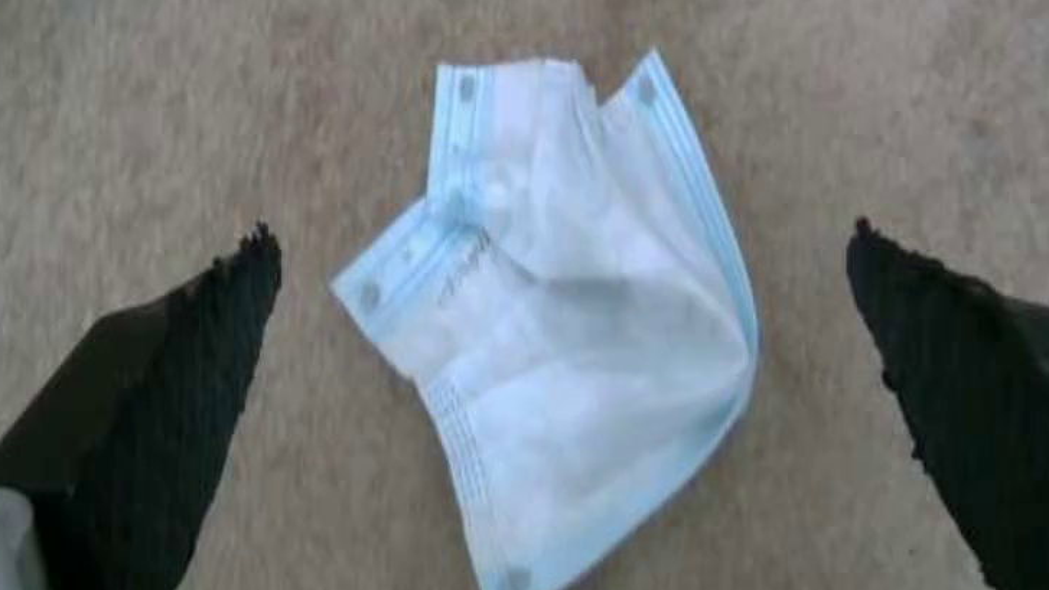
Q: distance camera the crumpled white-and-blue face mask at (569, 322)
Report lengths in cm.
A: 18.3 cm
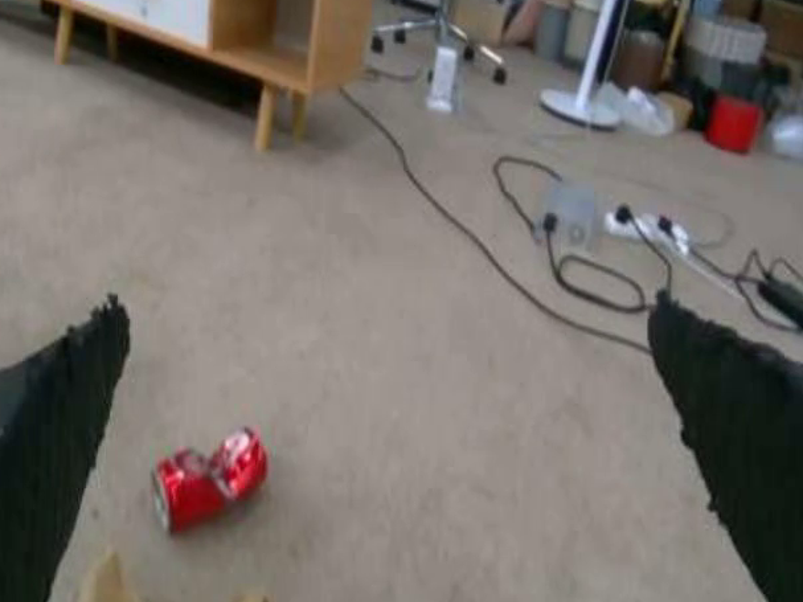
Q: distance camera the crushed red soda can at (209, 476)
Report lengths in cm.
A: 68.8 cm
